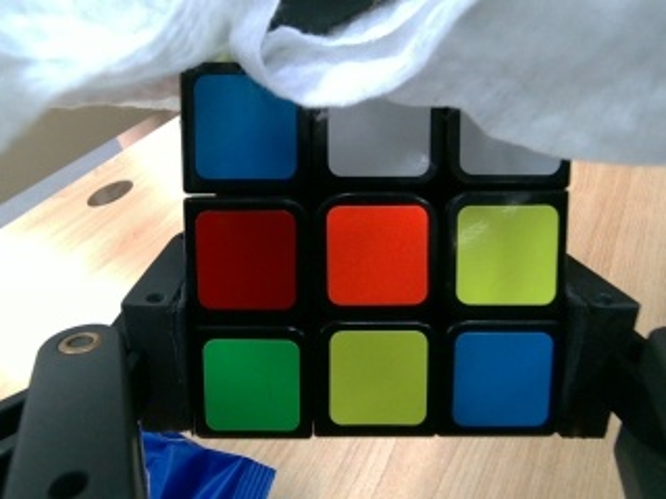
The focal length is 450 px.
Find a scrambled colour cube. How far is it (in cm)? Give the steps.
Location: (377, 254)
Edges: (186, 249), (565, 249)
Size in pixels = 565 − 186 = 379 px
Real size ≈ 6.2 cm
Distance from the camera = focal length × real size ÷ size in pixels = 450 × 6.2 ÷ 379 = 7.4 cm
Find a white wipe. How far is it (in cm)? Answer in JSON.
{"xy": [494, 71], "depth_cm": 6.4}
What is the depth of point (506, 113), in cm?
6.8
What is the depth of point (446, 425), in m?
0.077
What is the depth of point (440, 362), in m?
0.076
